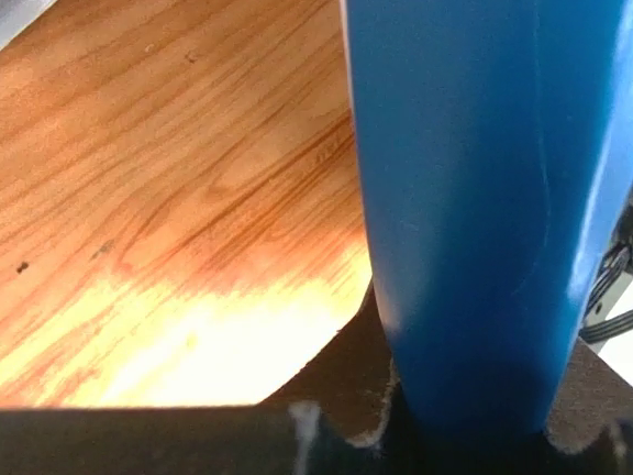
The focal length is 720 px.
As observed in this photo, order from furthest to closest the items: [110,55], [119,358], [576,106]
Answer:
[119,358] → [110,55] → [576,106]

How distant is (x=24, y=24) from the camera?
120 mm

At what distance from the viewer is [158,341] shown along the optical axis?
169mm

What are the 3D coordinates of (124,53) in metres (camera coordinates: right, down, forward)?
(-0.034, -0.034, 0.137)

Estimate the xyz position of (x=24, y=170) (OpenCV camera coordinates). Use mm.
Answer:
(-49, -12, 135)

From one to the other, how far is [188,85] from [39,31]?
0.029 meters

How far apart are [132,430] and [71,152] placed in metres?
0.099

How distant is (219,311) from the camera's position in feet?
0.581

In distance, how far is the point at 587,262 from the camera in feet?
0.210

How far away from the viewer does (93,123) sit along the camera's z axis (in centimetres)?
13.9

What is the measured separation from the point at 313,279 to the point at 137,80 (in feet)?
0.245

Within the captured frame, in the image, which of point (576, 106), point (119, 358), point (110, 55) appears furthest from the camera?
point (119, 358)

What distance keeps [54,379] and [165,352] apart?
0.024 meters

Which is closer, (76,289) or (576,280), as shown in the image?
(576,280)

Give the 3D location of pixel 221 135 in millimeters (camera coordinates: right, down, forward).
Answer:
(-19, -22, 158)

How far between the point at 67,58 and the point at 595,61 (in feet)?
0.344

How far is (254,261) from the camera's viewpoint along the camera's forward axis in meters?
0.178

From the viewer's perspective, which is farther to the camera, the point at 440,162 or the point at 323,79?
the point at 323,79

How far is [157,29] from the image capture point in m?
0.139

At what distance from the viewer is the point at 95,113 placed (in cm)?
13.8

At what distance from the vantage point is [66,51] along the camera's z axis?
131mm

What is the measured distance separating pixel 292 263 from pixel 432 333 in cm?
11.4

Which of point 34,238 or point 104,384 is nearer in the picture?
point 34,238
